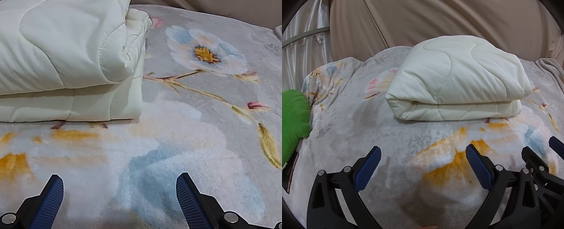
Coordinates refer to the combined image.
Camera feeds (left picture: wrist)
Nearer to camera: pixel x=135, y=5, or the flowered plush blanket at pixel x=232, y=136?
The flowered plush blanket at pixel x=232, y=136
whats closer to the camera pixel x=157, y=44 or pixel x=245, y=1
Pixel x=157, y=44
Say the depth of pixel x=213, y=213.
3in
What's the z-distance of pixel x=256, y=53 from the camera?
16in
